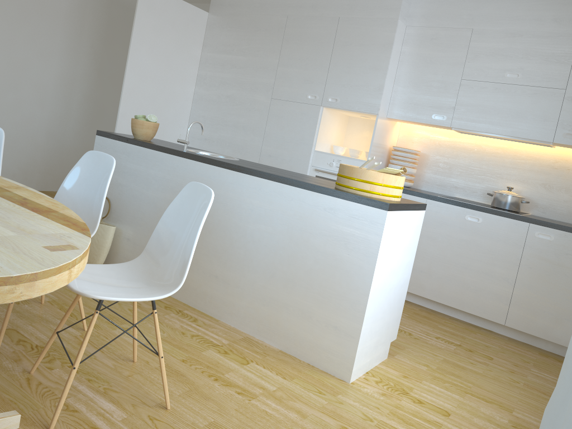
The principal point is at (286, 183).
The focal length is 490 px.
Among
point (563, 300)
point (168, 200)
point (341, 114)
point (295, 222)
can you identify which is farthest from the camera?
point (341, 114)

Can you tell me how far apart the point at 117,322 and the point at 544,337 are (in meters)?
3.01

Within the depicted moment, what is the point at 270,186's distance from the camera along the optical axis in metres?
2.85

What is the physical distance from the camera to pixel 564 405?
634 millimetres

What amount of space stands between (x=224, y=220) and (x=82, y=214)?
32.5 inches

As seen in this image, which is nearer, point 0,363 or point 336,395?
point 0,363

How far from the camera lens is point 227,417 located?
2018 mm

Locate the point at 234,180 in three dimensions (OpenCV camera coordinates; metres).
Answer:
(-0.31, -0.02, 3.00)

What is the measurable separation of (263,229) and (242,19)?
3.22 m

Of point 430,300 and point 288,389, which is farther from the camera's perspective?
point 430,300

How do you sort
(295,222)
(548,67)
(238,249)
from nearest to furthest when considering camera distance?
(295,222), (238,249), (548,67)

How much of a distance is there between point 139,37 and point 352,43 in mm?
2110

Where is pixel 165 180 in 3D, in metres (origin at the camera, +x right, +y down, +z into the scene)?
(-0.81, -0.02, 3.33)

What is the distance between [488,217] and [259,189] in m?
2.03

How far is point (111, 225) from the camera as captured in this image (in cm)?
356

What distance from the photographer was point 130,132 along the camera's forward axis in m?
5.08

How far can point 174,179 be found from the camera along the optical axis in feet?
10.8

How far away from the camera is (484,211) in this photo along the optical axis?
3910 mm

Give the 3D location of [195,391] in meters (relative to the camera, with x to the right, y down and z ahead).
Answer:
(-0.40, 0.91, 2.16)

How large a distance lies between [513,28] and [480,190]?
4.64ft

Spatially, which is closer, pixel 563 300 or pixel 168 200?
pixel 168 200

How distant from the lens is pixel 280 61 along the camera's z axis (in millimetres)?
5047

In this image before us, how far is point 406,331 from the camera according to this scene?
351cm
